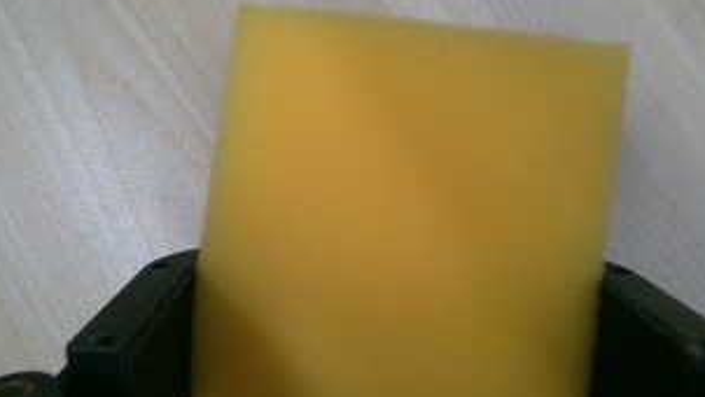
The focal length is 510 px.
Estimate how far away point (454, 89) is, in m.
0.08
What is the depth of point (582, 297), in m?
0.08
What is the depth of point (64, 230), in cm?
12.3
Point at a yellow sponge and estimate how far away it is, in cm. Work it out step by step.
Pixel: (412, 183)
Edge pixels: (202, 258), (593, 308)
Span in pixels = sqrt((593 - 202)^2 + (308 - 258)^2) = 394 px
Real span ≈ 6.6 cm
Distance = focal length * real span / span in pixels = 510 * 6.6 / 394 = 8.5 cm
